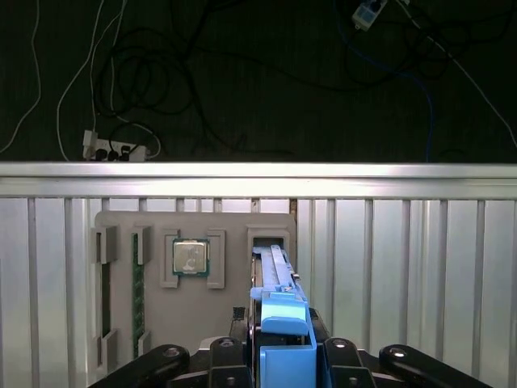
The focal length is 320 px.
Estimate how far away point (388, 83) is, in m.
1.156
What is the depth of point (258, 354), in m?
0.117
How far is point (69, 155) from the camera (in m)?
1.171
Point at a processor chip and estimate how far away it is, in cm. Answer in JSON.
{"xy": [189, 252], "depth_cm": 31.8}
